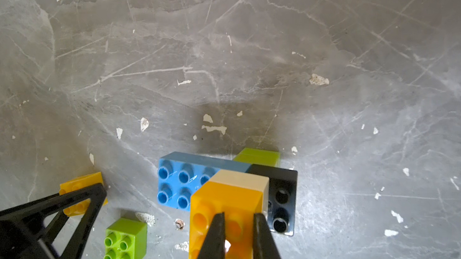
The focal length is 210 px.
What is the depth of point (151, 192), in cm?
19.6
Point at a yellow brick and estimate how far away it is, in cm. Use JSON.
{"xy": [216, 198], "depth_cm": 8.9}
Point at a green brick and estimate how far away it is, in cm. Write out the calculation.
Position in the image: (127, 232)
Opposite edges: (104, 242), (146, 244)
Span in the image = sqrt((146 - 104)**2 + (244 - 242)**2) = 42 px
True span ~ 3.7 cm
Distance from the camera = focal length * true span / span in the image = 210 * 3.7 / 42 = 18.5 cm
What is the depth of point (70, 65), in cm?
20.2
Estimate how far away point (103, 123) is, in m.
0.201
